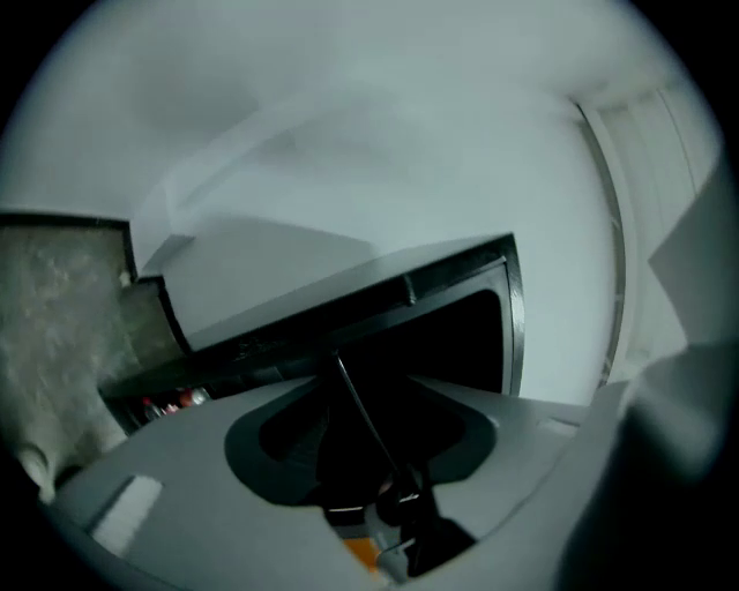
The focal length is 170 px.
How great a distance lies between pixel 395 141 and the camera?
1.458 feet

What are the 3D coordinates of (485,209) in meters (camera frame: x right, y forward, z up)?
(0.401, 0.499, 0.287)

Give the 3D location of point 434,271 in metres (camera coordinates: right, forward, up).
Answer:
(0.047, 0.119, 0.015)

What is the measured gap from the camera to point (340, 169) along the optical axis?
1.497 feet

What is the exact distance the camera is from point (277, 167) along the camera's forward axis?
437mm

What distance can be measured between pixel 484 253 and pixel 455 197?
19.61 inches

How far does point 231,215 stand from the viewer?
458 millimetres

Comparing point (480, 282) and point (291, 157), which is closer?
point (480, 282)

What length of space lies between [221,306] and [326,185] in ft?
1.768

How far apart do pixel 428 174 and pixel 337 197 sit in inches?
11.65

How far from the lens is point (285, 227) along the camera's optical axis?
0.479 m

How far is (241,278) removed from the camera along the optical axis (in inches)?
19.56

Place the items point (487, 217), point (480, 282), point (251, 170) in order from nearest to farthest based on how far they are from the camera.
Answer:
point (480, 282)
point (251, 170)
point (487, 217)

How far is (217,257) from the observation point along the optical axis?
47.7 cm

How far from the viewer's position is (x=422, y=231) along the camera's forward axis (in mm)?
502

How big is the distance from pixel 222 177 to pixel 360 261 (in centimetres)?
57.5

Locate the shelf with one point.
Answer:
[456, 337]
